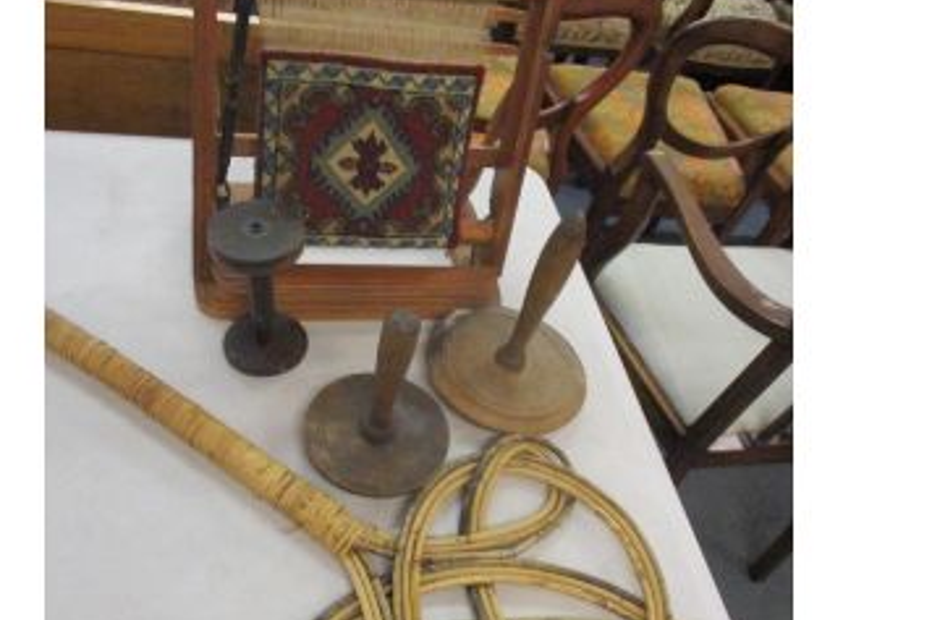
- Measured side to side, is the dark wood spool larger than 0.14 metres?
- Nope
- what is distance of the dark wood spool to the camera
Measure in metres. A rough figure will do. Use a full sentence.
- The distance between the lens and the dark wood spool is 0.76 metres.
- If you measured the dark wood spool with a tape, what would you get along its longest side? Measure in metres. A rough figure will do. Use a full sentence.
- Measured end to end, the dark wood spool is approximately 0.13 metres.
